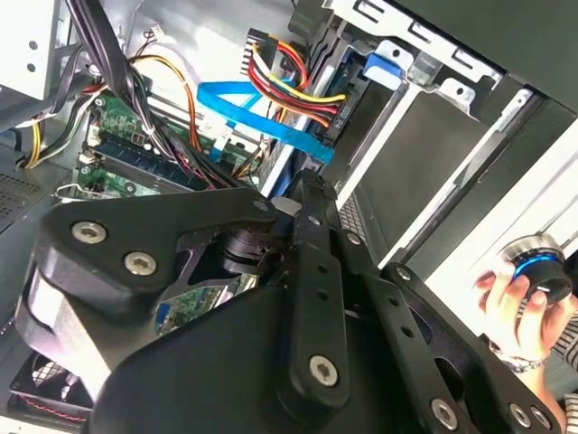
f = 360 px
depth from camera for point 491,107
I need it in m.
0.157 meters.
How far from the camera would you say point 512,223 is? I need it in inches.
15.6 inches.
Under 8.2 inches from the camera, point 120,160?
Nope.
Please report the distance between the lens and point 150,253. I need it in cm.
7.4 centimeters.
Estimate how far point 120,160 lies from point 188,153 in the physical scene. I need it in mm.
78 millimeters.
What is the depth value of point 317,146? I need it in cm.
17.7 centimeters.
